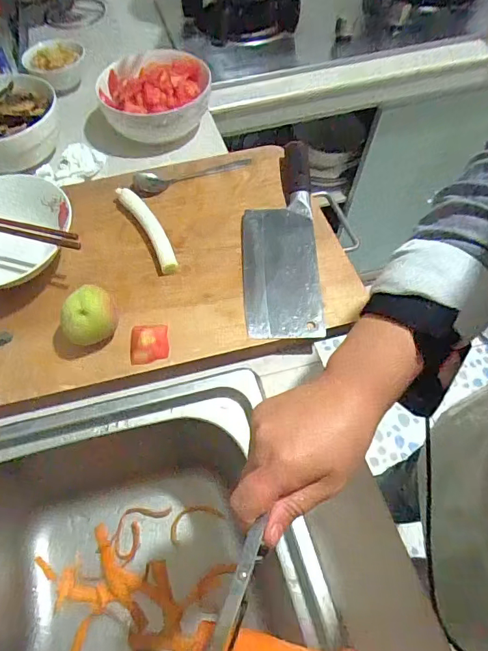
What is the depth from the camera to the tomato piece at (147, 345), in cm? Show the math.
Edges: (150, 325), (150, 363)
True size across the view ~ 4.1 cm
Size in pixels = 363 - 325 = 38 px
Focal length ~ 430 px
Depth = focal length * true size / size in pixels = 430 * 4.1 / 38 = 46.4 cm
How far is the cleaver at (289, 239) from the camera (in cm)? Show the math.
Edges: (289, 142), (309, 338)
True size across the view ~ 24.4 cm
Size in pixels = sqrt((309 - 289)**2 + (338 - 142)**2) = 197 px
Depth = focal length * true size / size in pixels = 430 * 24.4 / 197 = 53.3 cm
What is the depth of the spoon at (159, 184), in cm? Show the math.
Edges: (132, 178), (250, 164)
True size across the view ~ 16.7 cm
Size in pixels = sqrt((250 - 132)**2 + (178 - 164)**2) = 119 px
Depth = focal length * true size / size in pixels = 430 * 16.7 / 119 = 60.3 cm
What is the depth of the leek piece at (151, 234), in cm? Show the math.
Edges: (124, 188), (175, 271)
True size across the view ~ 12.3 cm
Size in pixels = sqrt((175 - 124)**2 + (271 - 188)**2) = 97 px
Depth = focal length * true size / size in pixels = 430 * 12.3 / 97 = 54.5 cm
